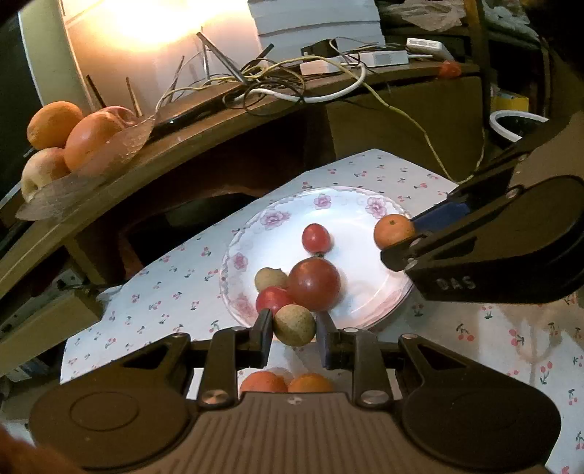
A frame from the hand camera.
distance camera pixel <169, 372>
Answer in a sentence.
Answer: The camera is 70 mm from pixel <169, 372>.
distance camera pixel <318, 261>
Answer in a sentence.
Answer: The camera is 215 mm from pixel <318, 261>.
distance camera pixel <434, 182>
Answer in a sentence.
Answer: The camera is 313 mm from pixel <434, 182>.
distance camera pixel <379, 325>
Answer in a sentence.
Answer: The camera is 207 mm from pixel <379, 325>.
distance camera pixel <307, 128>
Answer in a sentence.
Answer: The camera is 418 mm from pixel <307, 128>.
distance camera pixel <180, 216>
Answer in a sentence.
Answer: The camera is 440 mm from pixel <180, 216>.
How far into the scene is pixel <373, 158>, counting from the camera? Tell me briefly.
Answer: Maybe 389 mm.
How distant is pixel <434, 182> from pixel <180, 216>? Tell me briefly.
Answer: ~402 mm
